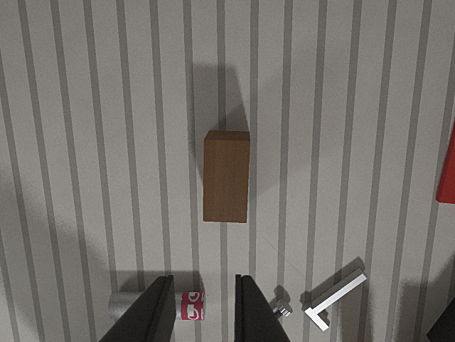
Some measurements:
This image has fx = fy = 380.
how far till the fingertips are even with the block at (226, 176)
Give it in millimeters. Reply in plain English.
Something like 120 mm.
For the hex key, give the up-or-down offset from the gripper's boresight in the wrist image. Give it in millimeters. Reply in plain English.
That's 96 mm down, gripper frame.
What's the move from fingertips to the battery, per gripper axis, in millimeters? Reply in plain English.
The move is 27 mm left, 99 mm down and 136 mm forward.
What's the along-axis gap between the gripper tips and the bolt, in millimeters? Reply in plain English.
140 mm.
up or down in the picture so the gripper points at the spot at (93, 60)
Reply in plain English.
The answer is up.
